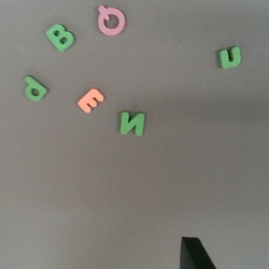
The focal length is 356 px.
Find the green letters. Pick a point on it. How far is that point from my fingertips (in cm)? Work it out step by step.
Where the fingertips would meet: at (75, 256), depth: about 16.4 cm
Green letters: at (59, 38), depth: about 44.3 cm
Forward = object depth - fingertip depth = 44.3 - 16.4 = 27.9 cm
Right of the fingertips: about -3.7 cm
Down from the fingertips: about -16.7 cm
Total distance = sqrt(forward^2 + right^2 + down^2) = sqrt(27.9^2 + (-3.7)^2 + (-16.7)^2) = 32.7 cm
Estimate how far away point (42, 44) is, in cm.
45.2
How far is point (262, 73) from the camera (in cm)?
45.4
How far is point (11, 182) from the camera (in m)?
0.527
